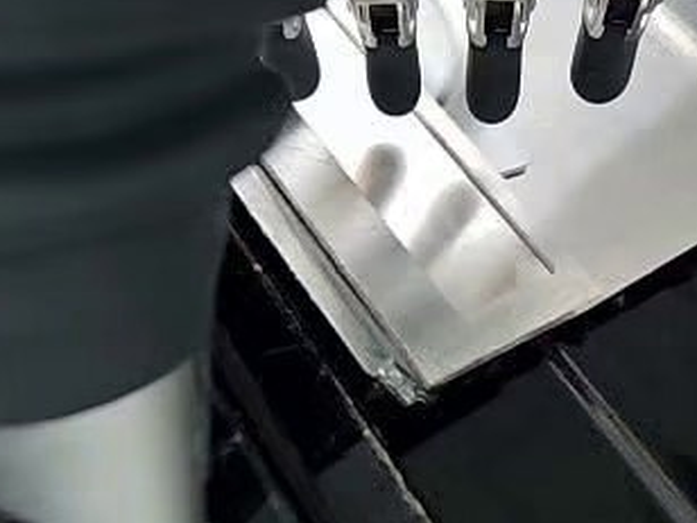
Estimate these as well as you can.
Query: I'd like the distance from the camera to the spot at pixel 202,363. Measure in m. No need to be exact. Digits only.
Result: 0.06
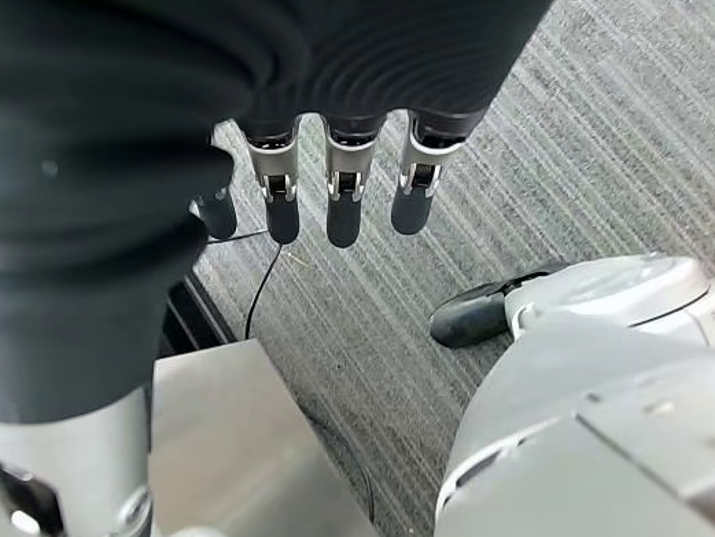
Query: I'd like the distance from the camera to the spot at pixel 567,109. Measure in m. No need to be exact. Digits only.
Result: 0.63
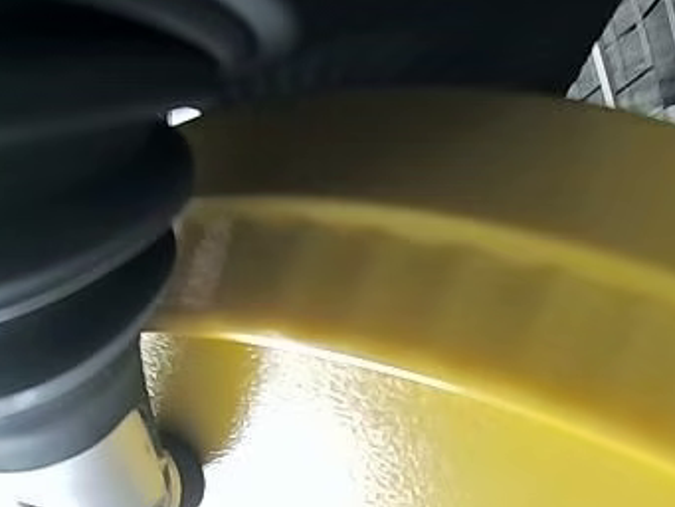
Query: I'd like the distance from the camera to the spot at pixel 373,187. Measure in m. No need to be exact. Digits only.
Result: 0.08
